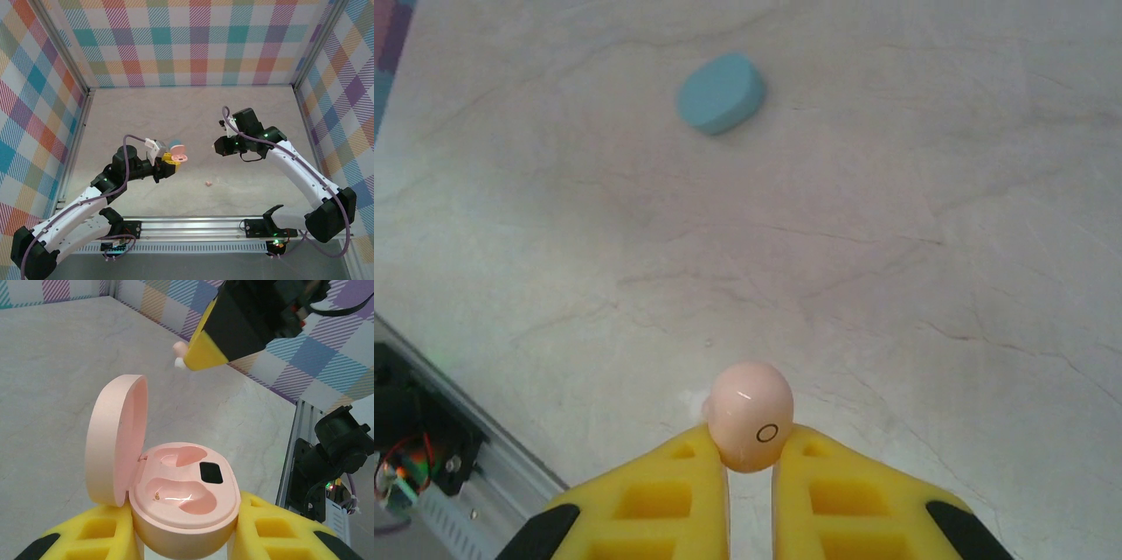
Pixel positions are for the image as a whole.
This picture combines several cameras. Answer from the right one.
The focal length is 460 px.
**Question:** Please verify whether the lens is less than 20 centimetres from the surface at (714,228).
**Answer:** no

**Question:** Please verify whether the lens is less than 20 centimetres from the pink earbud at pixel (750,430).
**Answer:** yes

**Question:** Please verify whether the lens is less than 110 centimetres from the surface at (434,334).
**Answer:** yes

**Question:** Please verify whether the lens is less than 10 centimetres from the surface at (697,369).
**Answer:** no

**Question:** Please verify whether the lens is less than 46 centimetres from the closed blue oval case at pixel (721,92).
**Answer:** yes

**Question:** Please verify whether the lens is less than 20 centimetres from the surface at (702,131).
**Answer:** no

